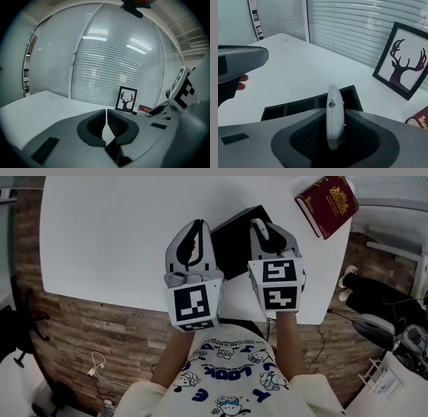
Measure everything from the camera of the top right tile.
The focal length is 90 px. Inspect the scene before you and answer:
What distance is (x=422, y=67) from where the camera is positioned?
7.11 inches

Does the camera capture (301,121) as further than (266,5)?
No

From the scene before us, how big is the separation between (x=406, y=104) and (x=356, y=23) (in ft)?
1.16

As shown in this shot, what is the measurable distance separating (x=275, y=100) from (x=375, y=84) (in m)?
0.35

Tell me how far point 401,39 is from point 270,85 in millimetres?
482

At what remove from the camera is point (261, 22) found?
3.521 ft

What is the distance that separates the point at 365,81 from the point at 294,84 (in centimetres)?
26.5

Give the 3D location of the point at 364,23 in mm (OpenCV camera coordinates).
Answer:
(155, -226, 286)

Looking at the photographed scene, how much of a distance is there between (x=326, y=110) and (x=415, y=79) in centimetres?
29.3

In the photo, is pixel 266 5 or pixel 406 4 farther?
pixel 266 5

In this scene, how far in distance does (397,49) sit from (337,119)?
0.927 feet

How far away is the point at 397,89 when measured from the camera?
26.4 cm

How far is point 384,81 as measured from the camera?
11.57 inches

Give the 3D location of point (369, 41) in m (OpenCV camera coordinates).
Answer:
(0.184, -0.167, 0.318)

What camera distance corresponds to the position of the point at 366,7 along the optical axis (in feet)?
0.79

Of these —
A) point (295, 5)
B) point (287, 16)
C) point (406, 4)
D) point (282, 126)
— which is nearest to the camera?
point (282, 126)

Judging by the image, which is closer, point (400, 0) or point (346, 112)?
point (346, 112)

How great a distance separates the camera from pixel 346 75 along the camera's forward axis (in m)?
0.36

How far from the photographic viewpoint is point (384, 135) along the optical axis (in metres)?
0.06

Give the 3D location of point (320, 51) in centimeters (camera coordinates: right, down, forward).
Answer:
(-1.6, -18.0, 49.8)

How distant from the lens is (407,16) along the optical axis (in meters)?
0.17

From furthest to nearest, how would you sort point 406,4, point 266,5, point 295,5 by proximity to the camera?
point 266,5 → point 295,5 → point 406,4

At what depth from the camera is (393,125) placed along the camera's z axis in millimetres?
63
